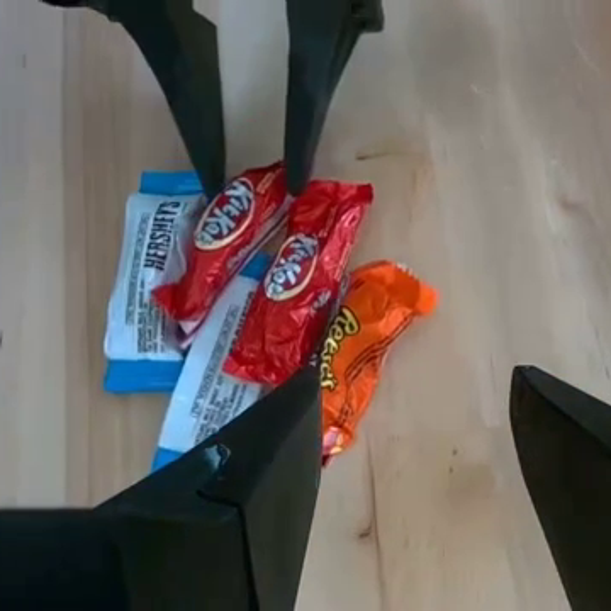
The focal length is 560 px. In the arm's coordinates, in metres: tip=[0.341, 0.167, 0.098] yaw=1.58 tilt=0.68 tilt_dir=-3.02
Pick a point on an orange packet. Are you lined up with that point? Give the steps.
Orange packet: pixel (387, 297)
Spot straight below the gripper: (431, 438)
Gap right in the picture ~ -0.015 m
Gap up in the picture ~ 0.049 m
Picture right, in the arm's axes = (cos(yaw), sin(yaw)) = (cos(1.58), sin(1.58)) = (-0.009, 1.000)
Picture up, in the arm's axes = (-sin(yaw), cos(yaw)) = (-1.000, -0.009)
Move = gap right * picture right + gap up * picture up = -0.015 * (-0.009, 1.000) + 0.049 * (-1.000, -0.009) = (-0.049, -0.015) m
Goal = tip + move = (0.341, 0.167) + (-0.049, -0.015) = (0.292, 0.152) m
Distance to move = sqrt((-0.049)**2 + (-0.015)**2) = 0.051 m
Lined up (within 0.02 m)? 0.051 >= 0.02, so no
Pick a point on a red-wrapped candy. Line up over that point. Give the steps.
Red-wrapped candy: pixel (285, 321)
Spot straight below the gripper: (431, 438)
Gap right in the picture ~ -0.052 m
Gap up in the picture ~ 0.039 m
Picture right, in the arm's axes = (cos(yaw), sin(yaw)) = (cos(1.58), sin(1.58)) = (-0.009, 1.000)
Picture up, in the arm's axes = (-sin(yaw), cos(yaw)) = (-1.000, -0.009)
Move = gap right * picture right + gap up * picture up = -0.052 * (-0.009, 1.000) + 0.039 * (-1.000, -0.009) = (-0.039, -0.052) m
Goal = tip + move = (0.341, 0.167) + (-0.039, -0.052) = (0.302, 0.115) m
Distance to move = sqrt((-0.039)**2 + (-0.052)**2) = 0.065 m
Lined up before moving (within 0.02 m)? 0.065 >= 0.02, so no
